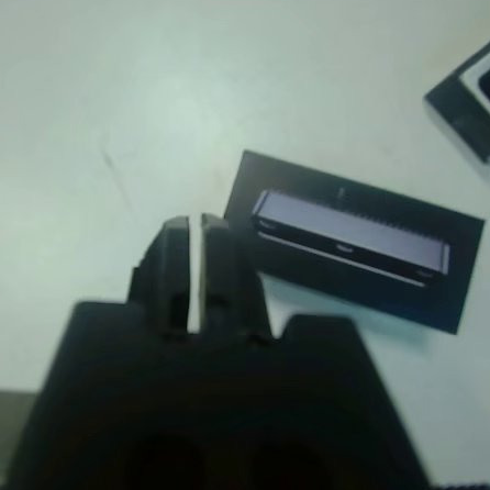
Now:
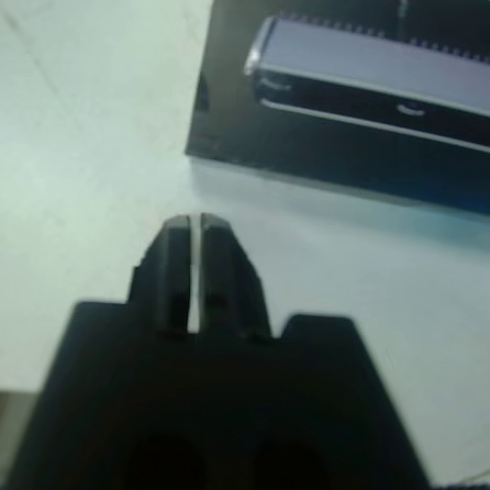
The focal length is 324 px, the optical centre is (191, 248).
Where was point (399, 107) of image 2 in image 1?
[338, 246]
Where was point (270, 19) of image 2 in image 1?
[265, 191]
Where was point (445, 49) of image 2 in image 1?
[365, 217]
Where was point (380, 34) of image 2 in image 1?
[327, 205]
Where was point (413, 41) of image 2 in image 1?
[346, 211]
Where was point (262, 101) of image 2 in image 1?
[258, 232]
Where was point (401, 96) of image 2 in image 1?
[339, 240]
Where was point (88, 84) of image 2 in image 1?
[151, 204]
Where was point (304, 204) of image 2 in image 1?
[286, 298]
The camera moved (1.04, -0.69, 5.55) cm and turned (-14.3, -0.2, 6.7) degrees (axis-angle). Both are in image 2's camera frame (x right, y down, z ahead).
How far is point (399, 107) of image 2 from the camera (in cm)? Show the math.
Same point in image 1: (338, 246)
Lens distortion: small
With the camera's turn undone = (338, 246) rotated by (14.3, 0.2, -6.7) degrees = (339, 145)
Disparity in x = 339 − 399 = -60 px
Pixels from centre = 339 − 191 = 148 px
Depth = (focal length × move right − pixels from centre × move ahead) ÷ disparity = (324 × 1.04 − 148 × 5.55) ÷ (-60) = (336.96 − 821.4) ÷ (-60) = -484.44 ÷ (-60) = 8.1 cm
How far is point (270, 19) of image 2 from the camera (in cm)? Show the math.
Same point in image 1: (265, 191)
Lens distortion: small
With the camera's turn undone = (265, 191) rotated by (14.3, 0.2, -6.7) degrees = (260, 93)
Disparity in y = 93 − 19 = 74 px
Pixels from centre = 93 − 248 = -155 px
Depth = (focal length × move down − pixels from centre × move ahead) ÷ disparity = (324 × (-0.69) − (-155) × 5.55) ÷ 74 = (-223.56 − (-860.25)) ÷ 74 = 636.69 ÷ 74 = 8.6 cm
